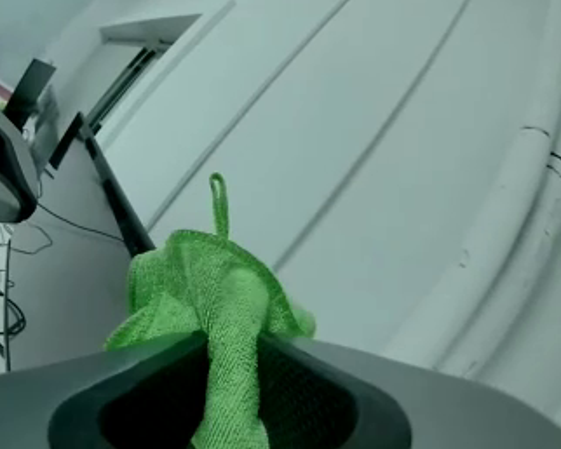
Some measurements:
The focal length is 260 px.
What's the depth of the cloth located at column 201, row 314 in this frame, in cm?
10.9 centimetres
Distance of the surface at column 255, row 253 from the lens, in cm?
44.8 centimetres
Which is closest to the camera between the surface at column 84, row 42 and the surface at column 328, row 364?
the surface at column 328, row 364
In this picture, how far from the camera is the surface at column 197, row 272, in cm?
11.6 centimetres
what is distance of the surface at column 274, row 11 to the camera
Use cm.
69.0 centimetres
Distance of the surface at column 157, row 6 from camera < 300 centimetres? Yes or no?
yes
